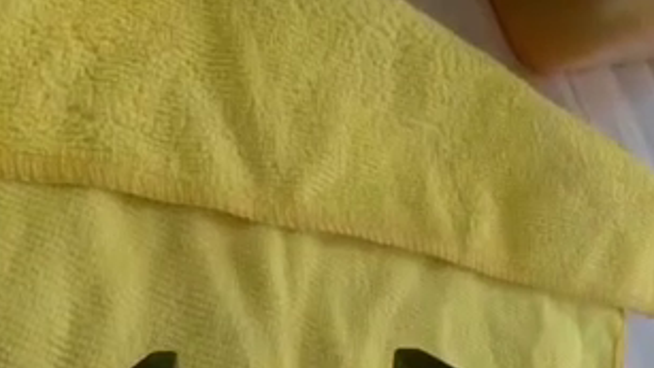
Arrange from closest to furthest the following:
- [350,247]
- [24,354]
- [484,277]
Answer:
[24,354] < [350,247] < [484,277]

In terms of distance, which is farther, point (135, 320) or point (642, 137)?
point (642, 137)

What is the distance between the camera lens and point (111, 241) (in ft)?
0.512

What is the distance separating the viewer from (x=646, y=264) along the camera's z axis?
0.926ft

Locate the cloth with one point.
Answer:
(67, 154)

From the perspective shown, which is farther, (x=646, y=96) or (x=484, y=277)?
(x=646, y=96)

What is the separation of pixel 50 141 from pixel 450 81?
0.464 feet

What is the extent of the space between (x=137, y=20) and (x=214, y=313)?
0.078m

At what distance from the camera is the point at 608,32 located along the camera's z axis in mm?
302

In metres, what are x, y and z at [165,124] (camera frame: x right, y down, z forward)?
(-0.041, -0.015, 0.174)

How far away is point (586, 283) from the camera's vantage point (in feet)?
0.866

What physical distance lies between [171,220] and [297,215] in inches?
1.50

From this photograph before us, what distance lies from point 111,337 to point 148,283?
0.016m

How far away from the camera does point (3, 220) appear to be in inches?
5.54

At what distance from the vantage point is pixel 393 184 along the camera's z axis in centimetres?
22.3

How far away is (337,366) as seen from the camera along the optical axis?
0.610ft

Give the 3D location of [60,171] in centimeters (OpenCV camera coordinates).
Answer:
(-6.1, -0.3, 15.2)

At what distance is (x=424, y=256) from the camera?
0.743 feet
